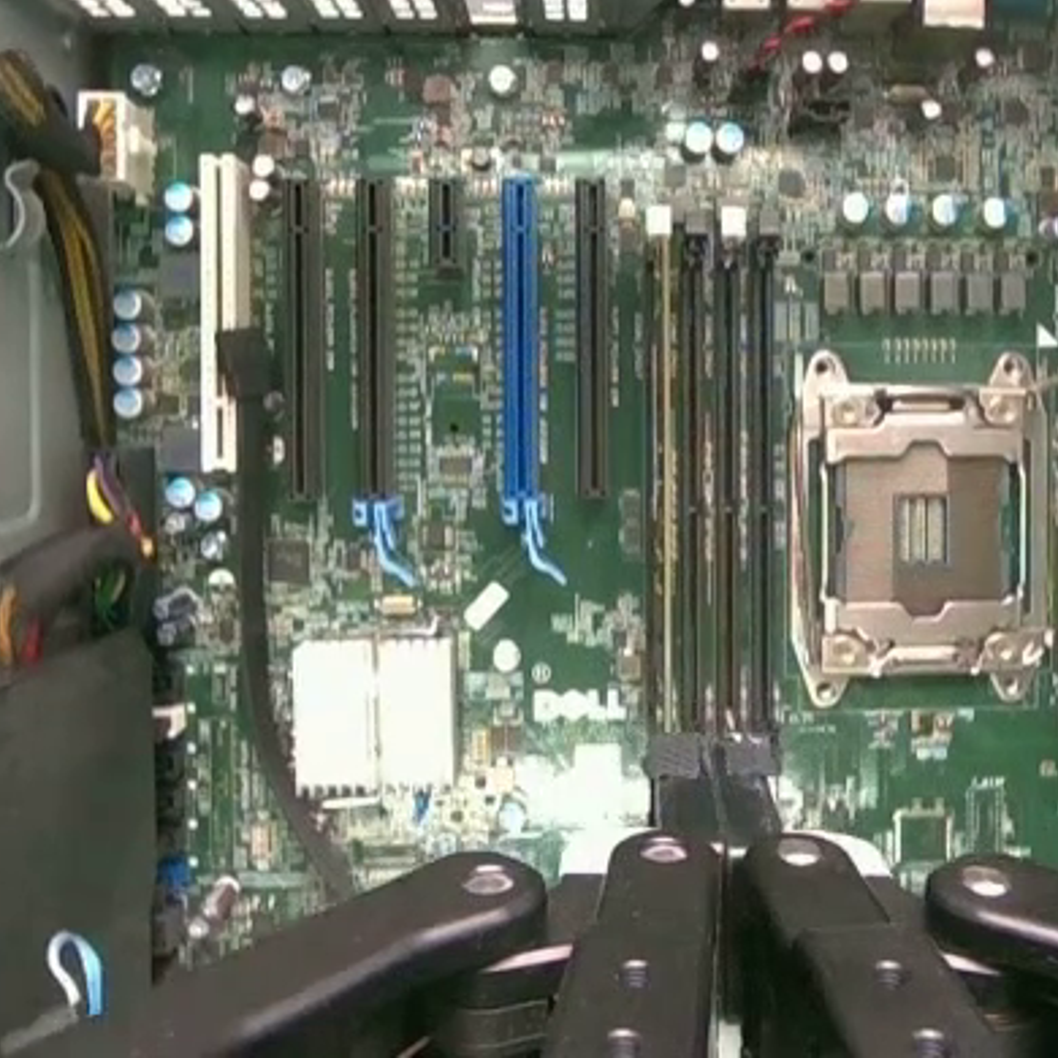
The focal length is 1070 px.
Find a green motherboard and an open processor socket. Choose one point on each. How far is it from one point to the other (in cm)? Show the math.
Green motherboard: at (465, 438), depth ≈ 30.8 cm
Open processor socket: at (915, 530), depth ≈ 31.2 cm
Gap in the image plane ≈ 13.3 cm
Depth gap = 31.2 - 30.8 = 0.4 cm
Total distance = sqrt(gap in the image plane^2 + depth gap^2) = sqrt(13.3^2 + 0.4^2) = 13.3 cm
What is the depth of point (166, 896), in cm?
29.9
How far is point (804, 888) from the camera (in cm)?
10.2
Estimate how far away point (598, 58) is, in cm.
30.9
